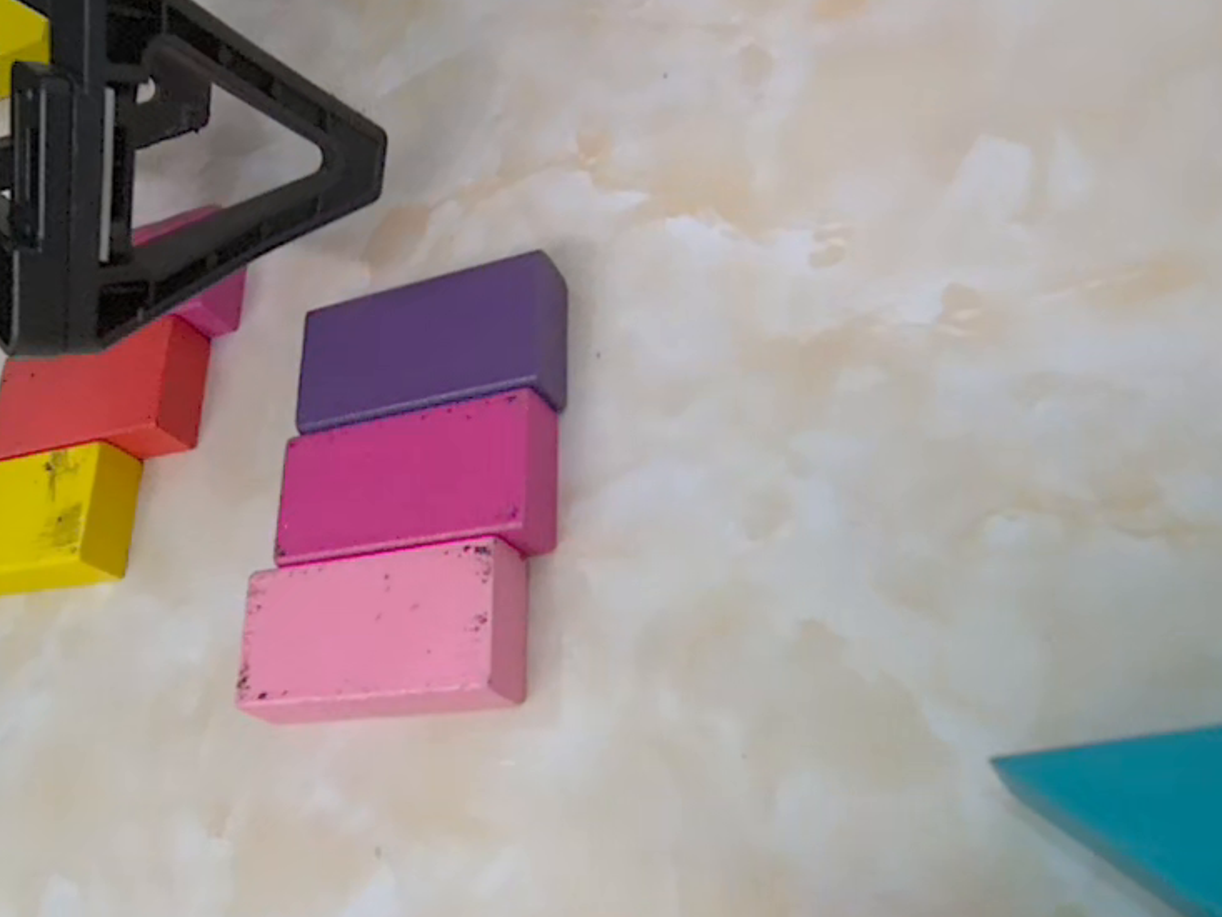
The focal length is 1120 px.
Q: Before I do anything, I need to know how wide the pink brick near x=374, y=634 is.
A: I'd put it at 0.030 meters.
Q: From this photo, how wide is the purple rectangular brick near x=462, y=335?
A: 0.028 meters, roughly.
Q: How far away from the viewer does the pink brick near x=374, y=634 sit?
A: 0.222 meters.
